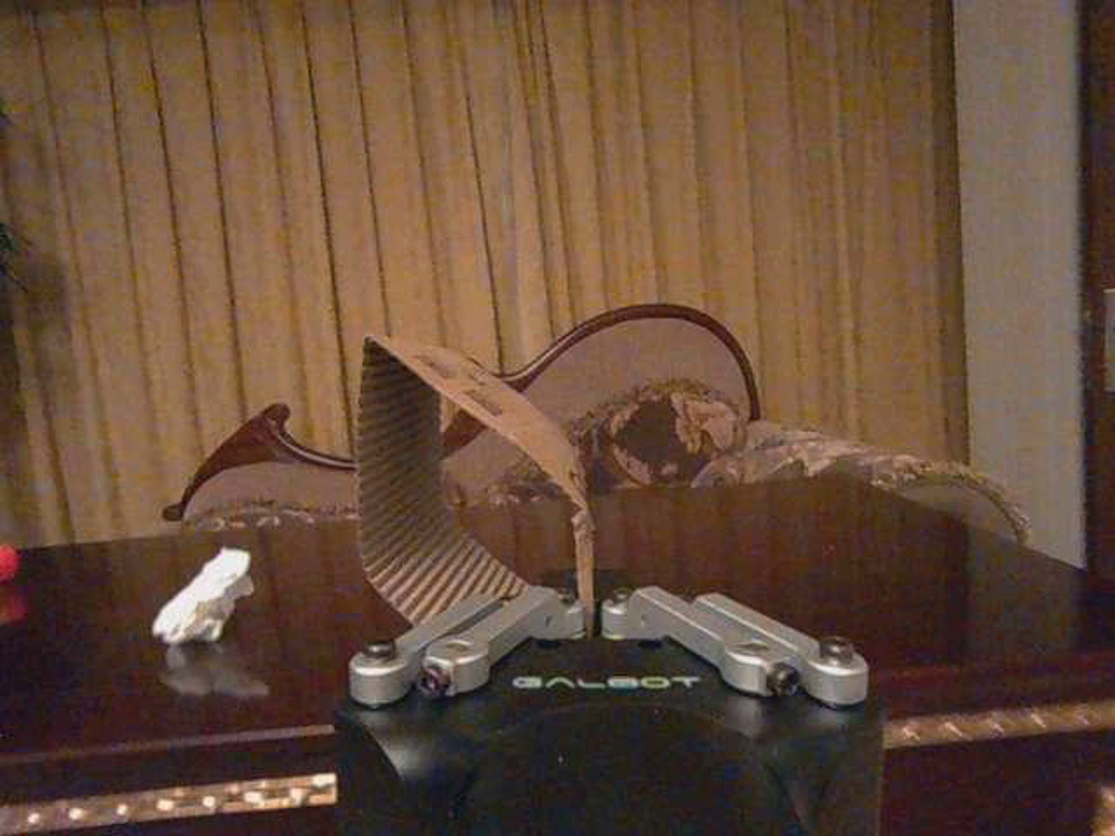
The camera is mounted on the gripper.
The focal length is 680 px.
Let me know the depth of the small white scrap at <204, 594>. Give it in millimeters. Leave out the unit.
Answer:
442
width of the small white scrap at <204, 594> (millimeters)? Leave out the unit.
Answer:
36
